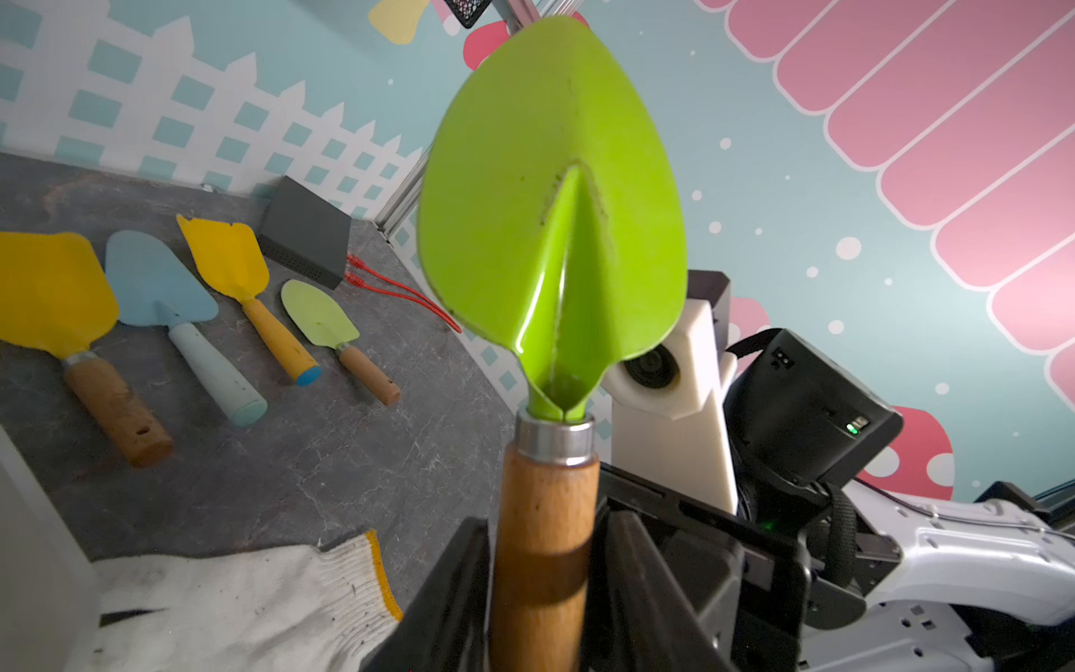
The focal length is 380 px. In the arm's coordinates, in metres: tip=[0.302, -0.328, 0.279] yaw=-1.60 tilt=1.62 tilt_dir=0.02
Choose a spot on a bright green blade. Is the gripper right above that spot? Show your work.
Bright green blade: at (552, 203)
Going straight down, the gripper lands: below the image
Gap right in the image ≈ -0.050 m
Gap up in the image ≈ 0.010 m
Image right, in the arm's axes = (cos(yaw), sin(yaw)) = (cos(-1.60), sin(-1.60)) = (-0.029, -1.000)
Image up, in the arm's axes = (-sin(yaw), cos(yaw)) = (1.000, -0.029)
Move = gap right × image right + gap up × image up = -0.050 × (-0.029, -1.000) + 0.010 × (1.000, -0.029) = (0.011, 0.050) m
New position = tip + move = (0.302, -0.328) + (0.011, 0.050) = (0.313, -0.278) m
Distance to move = √(0.011² + 0.050²) = 0.051 m
Lined up (within 0.02 m)? 0.051 ≥ 0.02, so no
